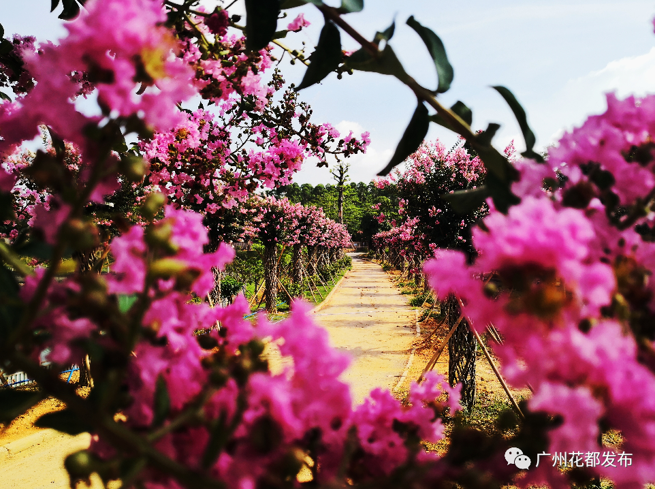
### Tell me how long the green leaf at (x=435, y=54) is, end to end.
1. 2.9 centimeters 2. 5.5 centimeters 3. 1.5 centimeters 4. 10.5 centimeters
2

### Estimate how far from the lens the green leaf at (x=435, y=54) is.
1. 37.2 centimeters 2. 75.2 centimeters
1

